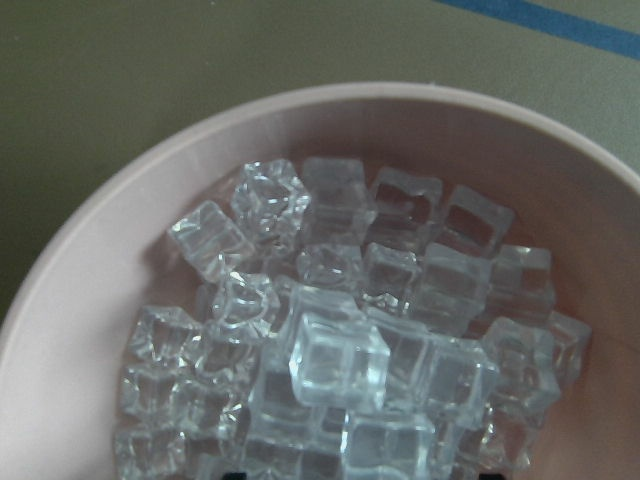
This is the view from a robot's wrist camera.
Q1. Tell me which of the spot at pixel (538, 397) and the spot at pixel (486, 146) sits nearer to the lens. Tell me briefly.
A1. The spot at pixel (486, 146) is in front.

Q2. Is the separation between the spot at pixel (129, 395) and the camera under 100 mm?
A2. no

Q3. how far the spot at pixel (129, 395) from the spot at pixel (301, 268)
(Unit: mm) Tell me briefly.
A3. Looks like 78 mm.

